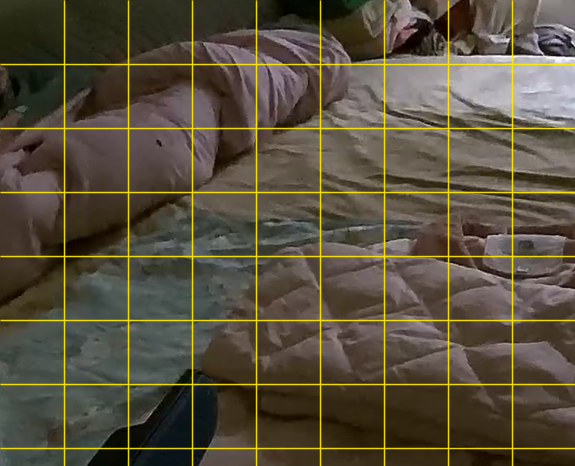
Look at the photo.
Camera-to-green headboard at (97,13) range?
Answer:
146 cm
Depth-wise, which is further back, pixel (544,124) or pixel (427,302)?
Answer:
pixel (544,124)
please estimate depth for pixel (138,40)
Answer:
156 cm
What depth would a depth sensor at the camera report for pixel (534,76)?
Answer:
121 cm
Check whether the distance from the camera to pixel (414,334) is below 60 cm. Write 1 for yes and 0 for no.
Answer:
1
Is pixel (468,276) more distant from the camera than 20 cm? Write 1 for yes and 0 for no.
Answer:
1
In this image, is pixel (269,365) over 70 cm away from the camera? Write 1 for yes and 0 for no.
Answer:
0
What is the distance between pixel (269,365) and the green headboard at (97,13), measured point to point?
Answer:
148 cm
